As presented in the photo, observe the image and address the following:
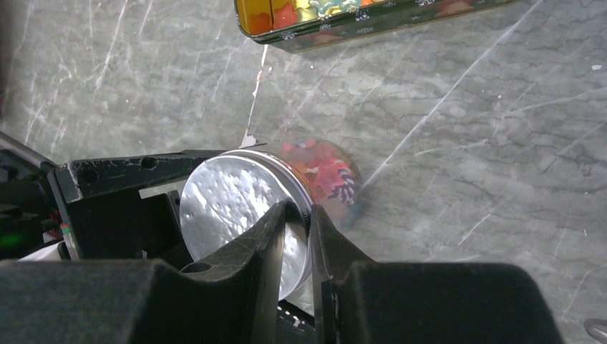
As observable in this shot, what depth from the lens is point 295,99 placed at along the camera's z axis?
0.25 metres

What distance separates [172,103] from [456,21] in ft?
0.82

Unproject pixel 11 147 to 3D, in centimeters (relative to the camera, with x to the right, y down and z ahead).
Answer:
(-40.4, -3.1, 41.8)

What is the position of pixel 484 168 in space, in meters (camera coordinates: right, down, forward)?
(0.117, -0.002, 0.205)

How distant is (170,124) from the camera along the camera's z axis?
0.30 metres

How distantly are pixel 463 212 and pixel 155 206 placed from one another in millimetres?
220

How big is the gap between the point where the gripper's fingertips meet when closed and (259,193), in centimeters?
2.1

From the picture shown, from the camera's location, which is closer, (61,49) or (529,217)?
(529,217)

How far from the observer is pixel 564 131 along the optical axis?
185 millimetres

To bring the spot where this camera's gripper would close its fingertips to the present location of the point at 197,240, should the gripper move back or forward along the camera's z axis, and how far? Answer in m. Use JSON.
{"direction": "forward", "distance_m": 0.027}

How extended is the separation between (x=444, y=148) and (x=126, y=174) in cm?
20.4

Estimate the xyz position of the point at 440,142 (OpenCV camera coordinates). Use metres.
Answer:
(0.090, -0.019, 0.213)

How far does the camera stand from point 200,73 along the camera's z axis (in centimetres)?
28.0

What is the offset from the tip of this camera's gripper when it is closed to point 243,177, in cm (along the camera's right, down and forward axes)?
(-2.7, -1.5, 0.8)

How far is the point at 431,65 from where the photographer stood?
0.21 metres

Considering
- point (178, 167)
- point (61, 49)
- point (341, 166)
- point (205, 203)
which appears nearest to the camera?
point (205, 203)

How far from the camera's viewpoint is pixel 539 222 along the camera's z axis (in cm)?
19.8

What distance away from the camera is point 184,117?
0.974ft

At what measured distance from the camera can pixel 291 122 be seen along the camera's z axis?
25.4cm

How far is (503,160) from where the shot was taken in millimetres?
200

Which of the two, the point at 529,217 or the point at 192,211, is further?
the point at 529,217

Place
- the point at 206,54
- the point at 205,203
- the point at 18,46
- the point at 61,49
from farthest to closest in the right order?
the point at 18,46 > the point at 61,49 > the point at 206,54 > the point at 205,203

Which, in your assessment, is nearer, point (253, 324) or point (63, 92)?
point (253, 324)

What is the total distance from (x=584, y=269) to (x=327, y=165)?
0.576 feet

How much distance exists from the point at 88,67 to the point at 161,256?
253mm

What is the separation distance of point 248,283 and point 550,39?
0.709 feet

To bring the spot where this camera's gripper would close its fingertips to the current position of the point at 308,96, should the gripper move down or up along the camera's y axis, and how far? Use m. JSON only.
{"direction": "up", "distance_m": 0.077}
